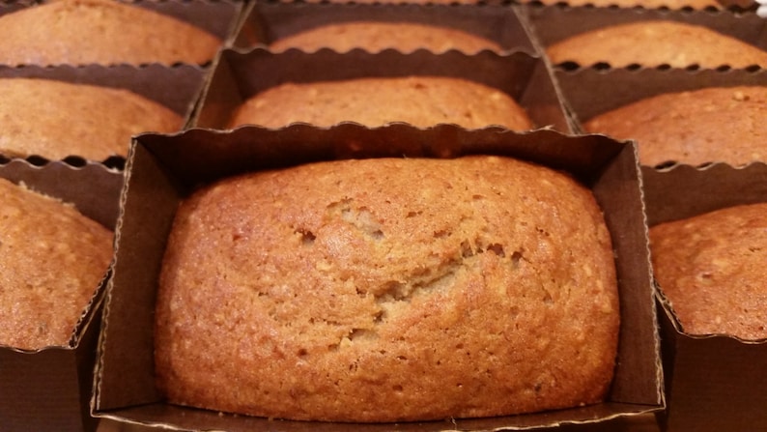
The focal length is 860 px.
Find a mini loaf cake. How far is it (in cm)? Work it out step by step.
Location: (386, 292)
Opposite edges: (158, 300), (614, 284)
Size in pixels = √((614 − 158)² + (300 − 284)²) = 456 px
Real size ≈ 14.0 cm
Distance from the camera = focal length × real size / size in pixels = 860 × 14.0 / 456 = 26.4 cm
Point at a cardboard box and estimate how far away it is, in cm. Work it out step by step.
Location: (385, 63)
Opposite edges: (212, 74), (551, 77)
Size in pixels = √((551 − 212)² + (77 − 74)²) = 339 px
Real size ≈ 14.3 cm
Distance from the camera = focal length × real size / size in pixels = 860 × 14.3 / 339 = 36.3 cm
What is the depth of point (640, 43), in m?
0.386
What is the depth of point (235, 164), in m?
0.288
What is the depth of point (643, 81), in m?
0.360
